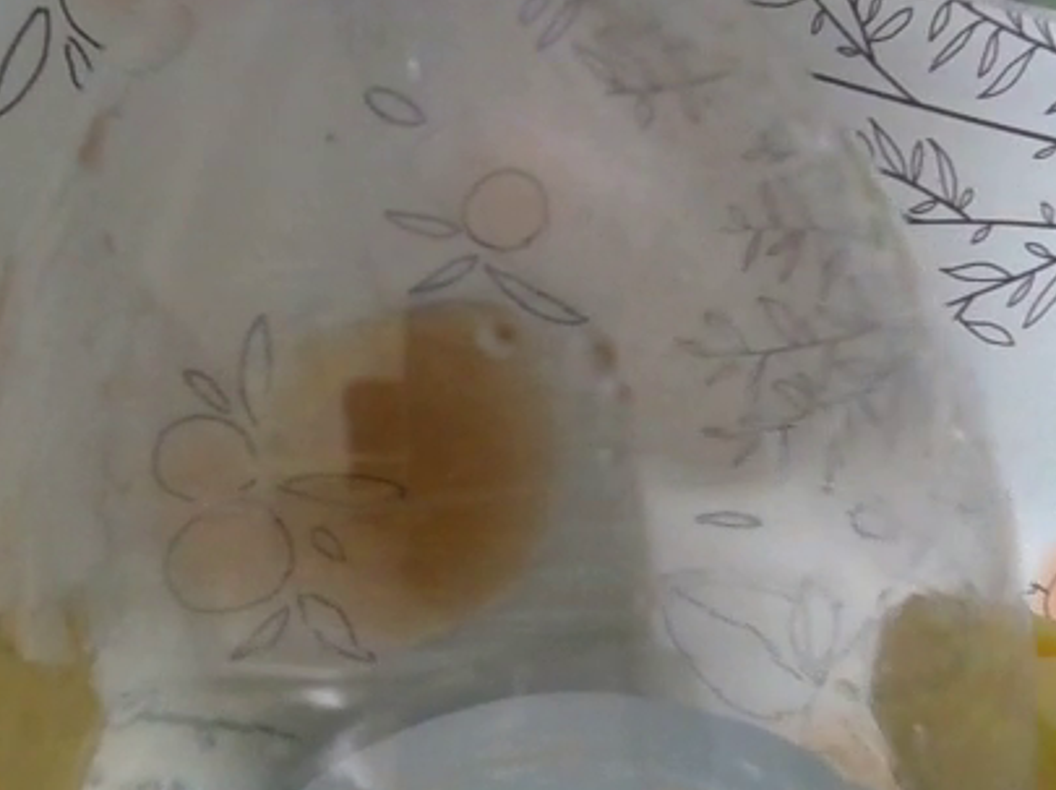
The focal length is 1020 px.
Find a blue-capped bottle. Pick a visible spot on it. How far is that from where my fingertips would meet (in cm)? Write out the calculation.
Where the fingertips would meet: at (482, 644), depth ≈ 9.4 cm
Blue-capped bottle: at (496, 512), depth ≈ 9.5 cm
Ahead = object depth − fingertip depth = 9.5 − 9.4 = 0.1 cm
Right of the fingertips ≈ 0.1 cm
Down from the fingertips ≈ -1.2 cm
Straight-line distance = √(ahead² + right² + down²) = √(0.1² + 0.1² + (-1.2)²) = 1.2 cm
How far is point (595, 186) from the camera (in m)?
0.10
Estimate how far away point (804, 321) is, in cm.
10.7
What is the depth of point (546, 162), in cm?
9.5
